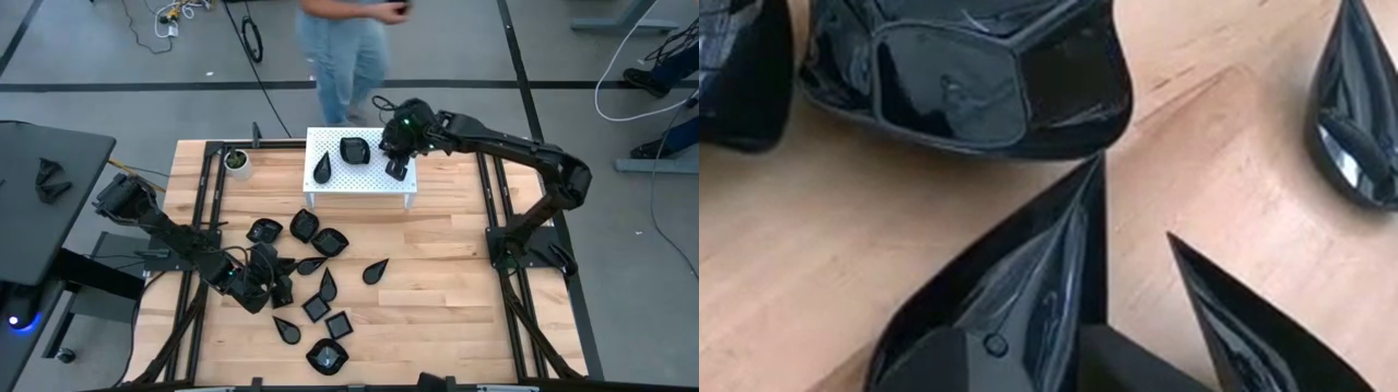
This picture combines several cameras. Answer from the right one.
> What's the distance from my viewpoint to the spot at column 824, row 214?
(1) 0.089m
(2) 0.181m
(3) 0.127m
2
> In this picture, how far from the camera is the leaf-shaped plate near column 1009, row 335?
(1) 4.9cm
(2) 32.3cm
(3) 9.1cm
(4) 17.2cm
4
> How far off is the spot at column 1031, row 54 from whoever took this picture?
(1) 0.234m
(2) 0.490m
1
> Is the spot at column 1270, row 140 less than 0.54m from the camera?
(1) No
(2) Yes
2
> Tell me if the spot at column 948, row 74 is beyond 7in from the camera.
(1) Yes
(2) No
1
